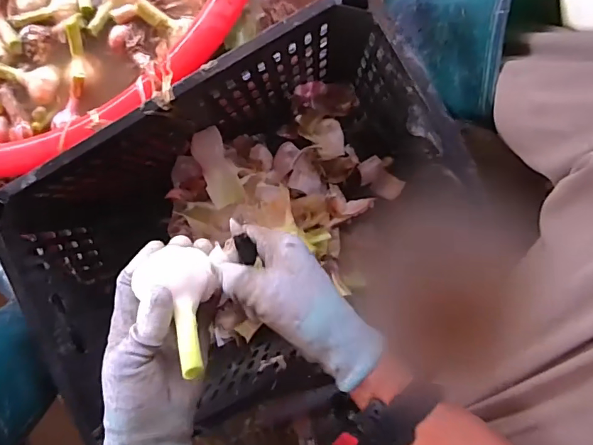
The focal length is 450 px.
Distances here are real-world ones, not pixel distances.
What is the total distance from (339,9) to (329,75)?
16.8 centimetres

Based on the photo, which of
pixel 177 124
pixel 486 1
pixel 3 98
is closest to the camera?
pixel 486 1

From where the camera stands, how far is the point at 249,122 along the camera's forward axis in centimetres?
58.3

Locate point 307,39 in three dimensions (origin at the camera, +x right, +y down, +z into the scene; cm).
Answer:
(1.0, -18.1, 43.8)

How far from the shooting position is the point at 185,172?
0.579m

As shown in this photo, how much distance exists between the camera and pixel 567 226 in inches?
12.81

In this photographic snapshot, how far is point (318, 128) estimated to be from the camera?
1.888 ft

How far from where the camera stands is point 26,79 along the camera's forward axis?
0.520 metres

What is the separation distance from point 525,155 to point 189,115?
31.4 cm

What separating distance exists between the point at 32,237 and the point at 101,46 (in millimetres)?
242

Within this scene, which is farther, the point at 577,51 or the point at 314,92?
the point at 314,92

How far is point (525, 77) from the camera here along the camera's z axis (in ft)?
1.217

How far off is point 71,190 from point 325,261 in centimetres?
29.9

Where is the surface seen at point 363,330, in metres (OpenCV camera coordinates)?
(0.045, 0.075, 0.328)

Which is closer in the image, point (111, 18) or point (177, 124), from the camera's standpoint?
point (177, 124)

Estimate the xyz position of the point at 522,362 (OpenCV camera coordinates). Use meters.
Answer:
(0.155, 0.096, 0.335)

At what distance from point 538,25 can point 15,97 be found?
572 millimetres

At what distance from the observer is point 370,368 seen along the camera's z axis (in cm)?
32.1

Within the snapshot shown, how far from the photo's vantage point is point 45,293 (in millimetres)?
437

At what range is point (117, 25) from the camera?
0.519m

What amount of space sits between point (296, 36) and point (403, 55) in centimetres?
10.0

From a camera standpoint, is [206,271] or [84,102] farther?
[84,102]

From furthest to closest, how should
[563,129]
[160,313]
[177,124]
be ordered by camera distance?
[177,124] > [563,129] > [160,313]
